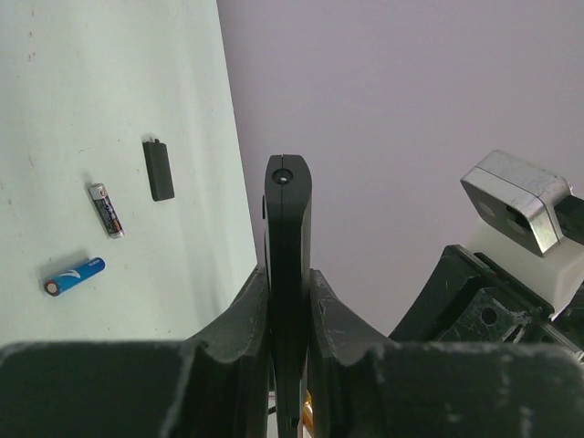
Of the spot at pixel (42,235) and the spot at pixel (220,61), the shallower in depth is the spot at pixel (42,235).
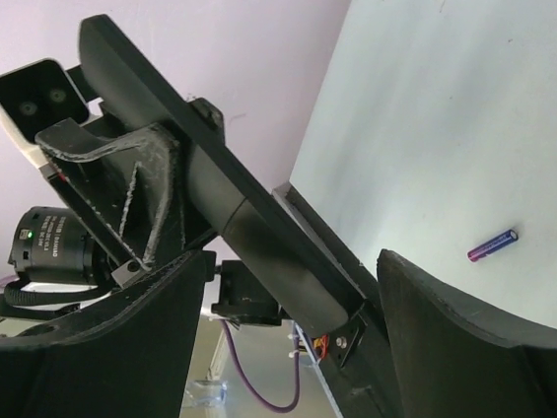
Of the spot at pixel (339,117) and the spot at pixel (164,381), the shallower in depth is the spot at pixel (164,381).
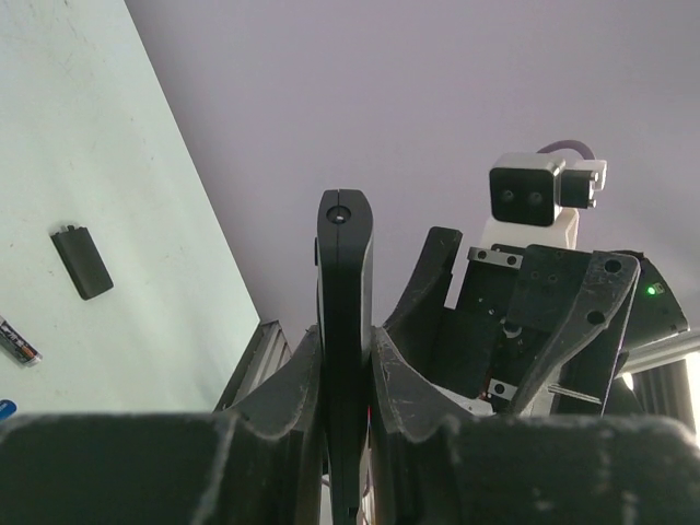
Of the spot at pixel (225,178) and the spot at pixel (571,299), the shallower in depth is the spot at pixel (571,299).
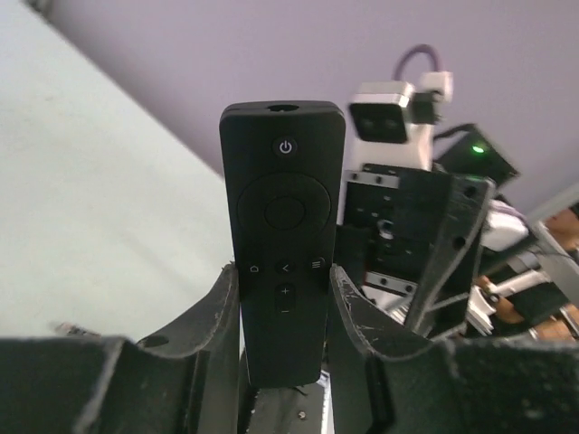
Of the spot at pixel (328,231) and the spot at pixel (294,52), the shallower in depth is the spot at pixel (328,231).
